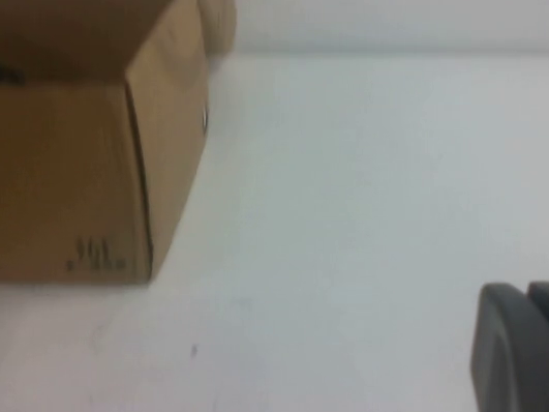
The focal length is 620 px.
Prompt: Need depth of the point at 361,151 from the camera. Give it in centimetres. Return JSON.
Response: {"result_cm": 54.6}

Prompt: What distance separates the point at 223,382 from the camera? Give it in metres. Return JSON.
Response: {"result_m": 0.330}

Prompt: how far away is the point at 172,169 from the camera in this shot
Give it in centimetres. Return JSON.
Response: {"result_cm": 44.7}

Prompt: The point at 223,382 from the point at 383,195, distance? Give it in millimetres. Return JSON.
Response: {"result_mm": 217}

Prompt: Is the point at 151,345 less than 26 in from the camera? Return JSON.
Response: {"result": true}

